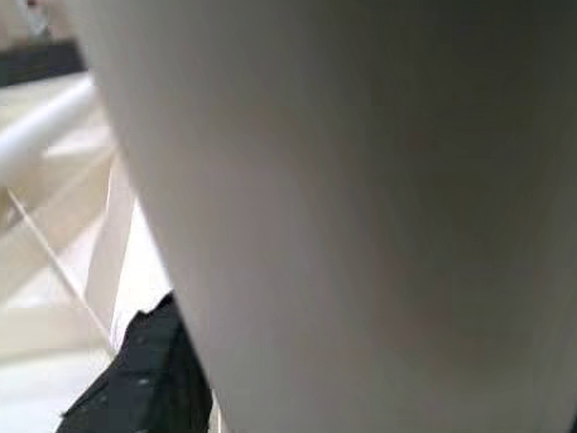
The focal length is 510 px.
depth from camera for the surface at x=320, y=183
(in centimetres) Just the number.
4.9
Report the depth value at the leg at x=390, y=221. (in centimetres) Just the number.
4.9
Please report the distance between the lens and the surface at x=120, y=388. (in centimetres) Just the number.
6.5
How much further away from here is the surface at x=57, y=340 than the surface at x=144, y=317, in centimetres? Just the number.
16.7
